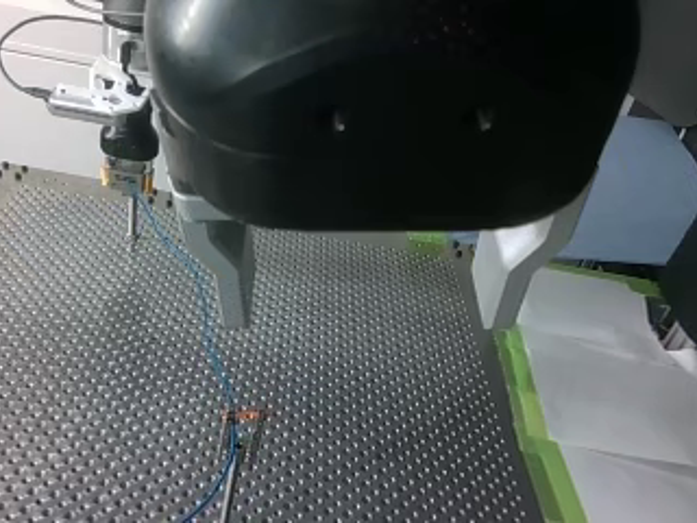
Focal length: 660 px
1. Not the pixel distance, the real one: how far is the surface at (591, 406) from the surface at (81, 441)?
63.5 cm
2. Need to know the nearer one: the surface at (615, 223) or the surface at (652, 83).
the surface at (615, 223)
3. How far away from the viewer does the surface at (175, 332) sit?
82.3 cm
